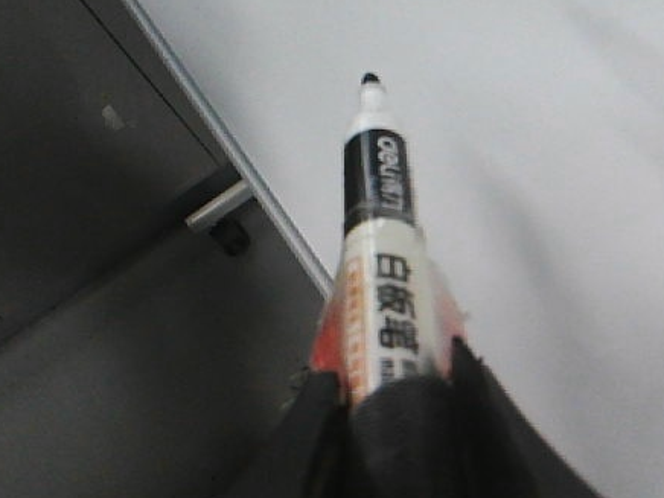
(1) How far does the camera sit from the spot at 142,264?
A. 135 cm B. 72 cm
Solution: A
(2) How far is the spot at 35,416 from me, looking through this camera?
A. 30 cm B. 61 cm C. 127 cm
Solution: C
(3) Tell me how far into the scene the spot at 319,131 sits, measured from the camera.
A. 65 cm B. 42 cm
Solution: B
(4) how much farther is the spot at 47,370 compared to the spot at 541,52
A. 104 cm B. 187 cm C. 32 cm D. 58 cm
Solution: A
